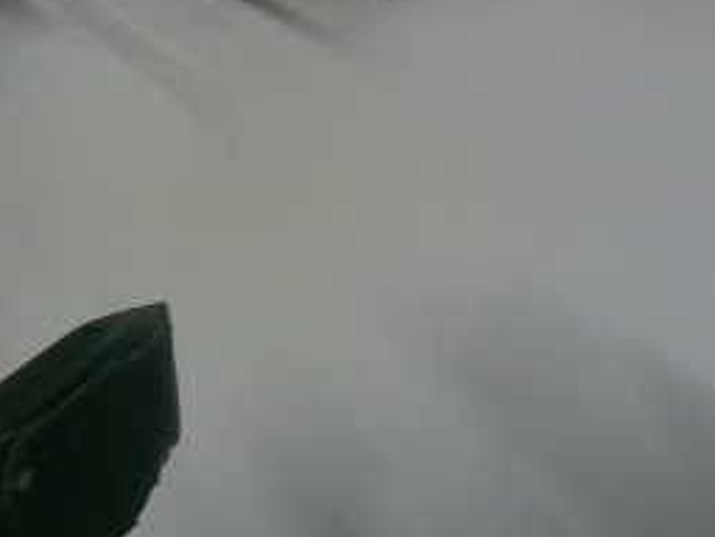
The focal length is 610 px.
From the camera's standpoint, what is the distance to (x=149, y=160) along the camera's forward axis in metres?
0.247

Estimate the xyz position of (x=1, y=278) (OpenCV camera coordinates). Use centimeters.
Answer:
(-11.9, 0.4, 21.4)

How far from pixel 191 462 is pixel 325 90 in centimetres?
16.5

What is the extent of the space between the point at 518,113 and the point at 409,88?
4.8 cm

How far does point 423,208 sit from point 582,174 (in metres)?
0.056

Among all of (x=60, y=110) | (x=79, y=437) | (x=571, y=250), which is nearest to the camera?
(x=79, y=437)

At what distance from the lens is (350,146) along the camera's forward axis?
0.233m

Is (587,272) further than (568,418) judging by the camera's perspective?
Yes

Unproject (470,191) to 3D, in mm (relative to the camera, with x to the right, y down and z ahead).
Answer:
(39, -26, 207)

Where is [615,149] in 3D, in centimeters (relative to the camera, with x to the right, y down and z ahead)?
(9.2, -4.2, 20.9)

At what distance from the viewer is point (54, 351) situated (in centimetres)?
7.6

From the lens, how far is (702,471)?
0.132m

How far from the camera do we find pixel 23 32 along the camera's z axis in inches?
13.43

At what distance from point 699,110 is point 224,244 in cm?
17.8

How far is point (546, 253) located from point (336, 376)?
0.243ft

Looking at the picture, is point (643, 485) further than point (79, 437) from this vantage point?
Yes

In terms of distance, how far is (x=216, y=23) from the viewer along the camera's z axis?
31.7 centimetres

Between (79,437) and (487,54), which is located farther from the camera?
(487,54)

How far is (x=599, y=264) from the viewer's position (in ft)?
0.580

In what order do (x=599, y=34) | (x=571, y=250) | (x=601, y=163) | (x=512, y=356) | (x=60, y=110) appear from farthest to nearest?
(x=60, y=110) > (x=599, y=34) > (x=601, y=163) > (x=571, y=250) > (x=512, y=356)

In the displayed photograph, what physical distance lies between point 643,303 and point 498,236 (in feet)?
0.159

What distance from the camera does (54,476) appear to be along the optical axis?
0.209 ft

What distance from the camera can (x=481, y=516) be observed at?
5.32 inches
